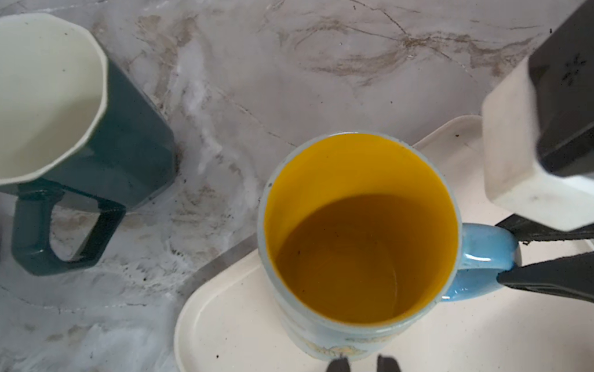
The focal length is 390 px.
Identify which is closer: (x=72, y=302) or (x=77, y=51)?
(x=77, y=51)

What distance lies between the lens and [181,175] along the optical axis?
312 millimetres

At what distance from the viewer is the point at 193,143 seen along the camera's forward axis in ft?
1.04

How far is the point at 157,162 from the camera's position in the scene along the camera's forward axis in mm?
269

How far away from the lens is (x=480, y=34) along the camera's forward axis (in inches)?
12.05

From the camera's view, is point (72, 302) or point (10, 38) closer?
point (10, 38)

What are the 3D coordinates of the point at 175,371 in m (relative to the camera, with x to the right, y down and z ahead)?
(-0.075, 0.112, 0.281)

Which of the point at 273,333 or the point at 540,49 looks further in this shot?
the point at 273,333

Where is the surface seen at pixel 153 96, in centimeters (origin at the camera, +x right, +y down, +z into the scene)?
(-10.9, -6.7, 33.1)

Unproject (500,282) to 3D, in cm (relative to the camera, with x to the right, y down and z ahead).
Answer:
(9.8, 4.4, 17.6)

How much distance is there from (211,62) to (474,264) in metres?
0.25

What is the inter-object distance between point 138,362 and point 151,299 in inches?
1.44

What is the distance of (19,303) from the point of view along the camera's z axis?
0.31 m

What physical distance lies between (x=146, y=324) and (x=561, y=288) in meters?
0.26

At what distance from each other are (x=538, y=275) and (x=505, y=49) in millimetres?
219

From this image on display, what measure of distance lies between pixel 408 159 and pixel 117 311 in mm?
225

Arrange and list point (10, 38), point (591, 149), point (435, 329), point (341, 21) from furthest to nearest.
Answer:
point (341, 21)
point (435, 329)
point (10, 38)
point (591, 149)

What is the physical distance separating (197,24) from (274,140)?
12.0 centimetres

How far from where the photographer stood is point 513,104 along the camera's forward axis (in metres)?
0.08

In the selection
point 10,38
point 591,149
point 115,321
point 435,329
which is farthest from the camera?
point 115,321

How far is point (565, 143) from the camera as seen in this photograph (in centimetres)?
6.6

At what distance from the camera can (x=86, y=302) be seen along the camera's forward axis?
0.30 m

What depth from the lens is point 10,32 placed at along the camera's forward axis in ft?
0.74
